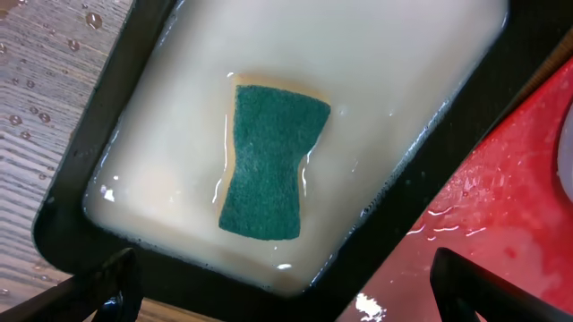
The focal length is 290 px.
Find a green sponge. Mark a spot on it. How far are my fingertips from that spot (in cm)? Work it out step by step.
Where the fingertips would meet: at (283, 264), depth ≈ 9.5 cm
Green sponge: at (268, 161), depth ≈ 18.2 cm
Forward = object depth - fingertip depth = 18.2 - 9.5 = 8.7 cm
Right of the fingertips ≈ -1.0 cm
Down from the fingertips ≈ -3.4 cm
Distance = sqrt(forward^2 + right^2 + down^2) = sqrt(8.7^2 + (-1.0)^2 + (-3.4)^2) = 9.4 cm
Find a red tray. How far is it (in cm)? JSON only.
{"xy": [518, 206], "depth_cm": 24.0}
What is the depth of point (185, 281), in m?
0.194
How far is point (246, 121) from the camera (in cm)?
17.3
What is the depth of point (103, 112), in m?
0.149
